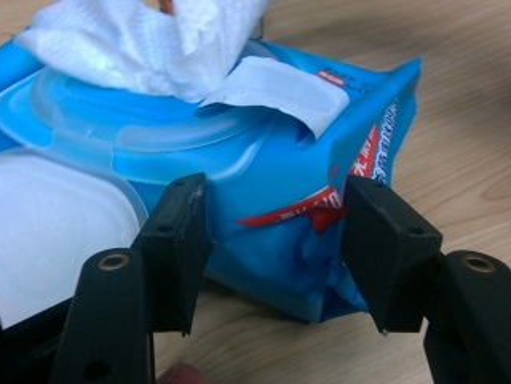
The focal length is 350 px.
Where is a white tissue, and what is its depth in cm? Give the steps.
Position in the image: (122, 45)
Opposite edges: (32, 51), (240, 51)
Apparent size = 240 - 32 = 208 px
True size ≈ 7.8 cm
Distance from the camera = focal length × true size / apparent size = 350 × 7.8 / 208 = 13.1 cm
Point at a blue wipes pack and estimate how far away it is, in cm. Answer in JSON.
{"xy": [277, 149], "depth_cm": 11.2}
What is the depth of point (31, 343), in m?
0.062
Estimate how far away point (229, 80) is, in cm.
12.8
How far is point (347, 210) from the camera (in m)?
0.101
